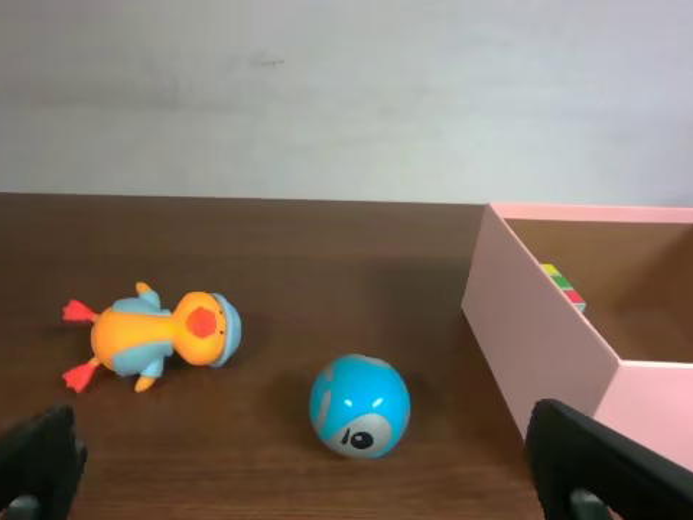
Query: Tell me the distance between the camera and the orange-and-blue toy. Report lengths in m. Digits only.
Result: 0.312
Query: Is the orange-and-blue toy left or right of the gripper, and by how much? Report lengths in m.
Result: left: 0.113
